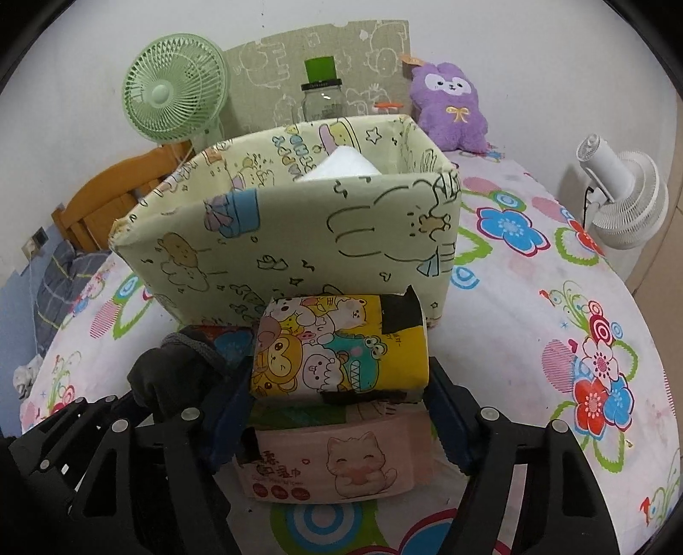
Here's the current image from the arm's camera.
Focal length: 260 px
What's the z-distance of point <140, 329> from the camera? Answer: I'd say 19.3 cm.
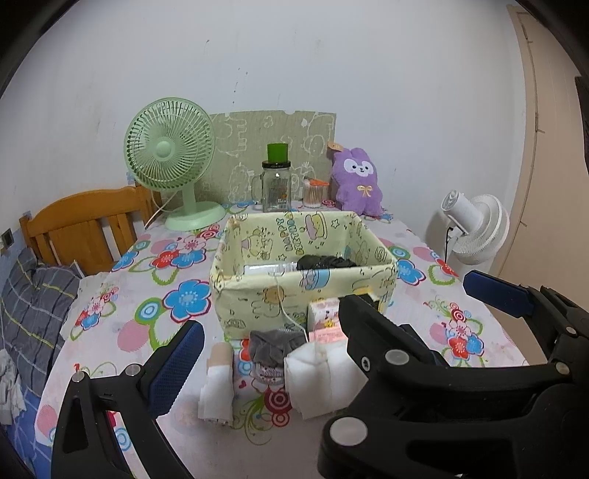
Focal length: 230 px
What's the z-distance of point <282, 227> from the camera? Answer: I'd say 33.8 cm.
